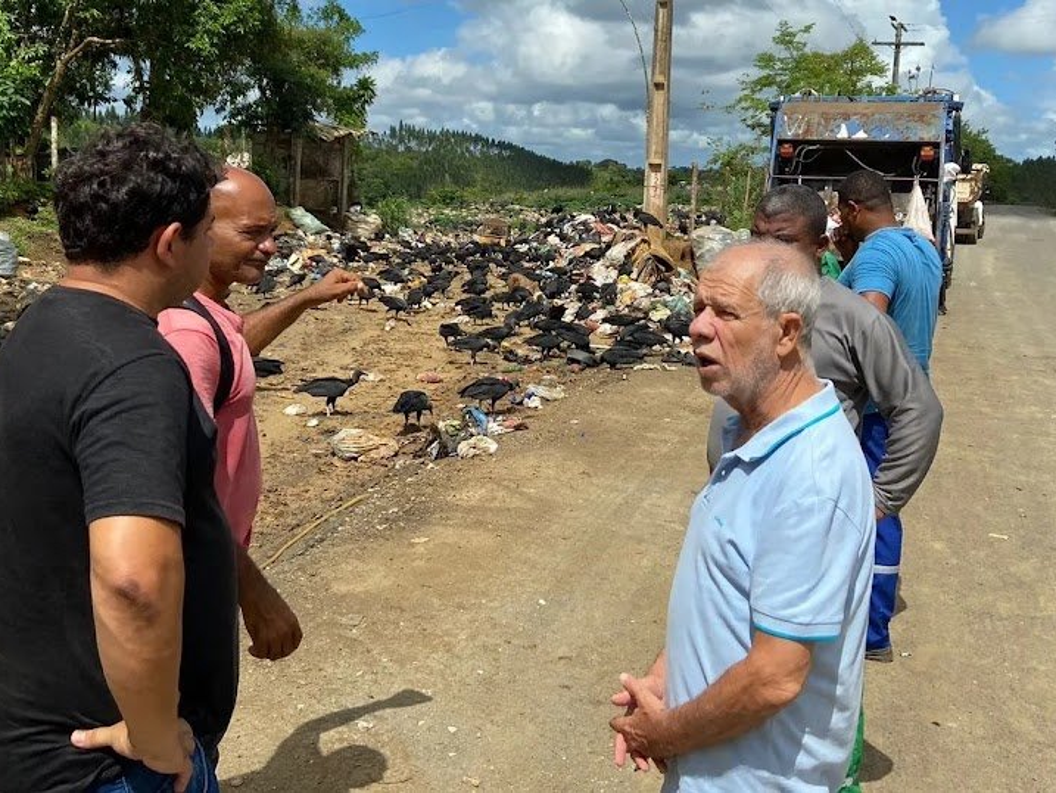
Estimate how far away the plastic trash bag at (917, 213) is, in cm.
596.1
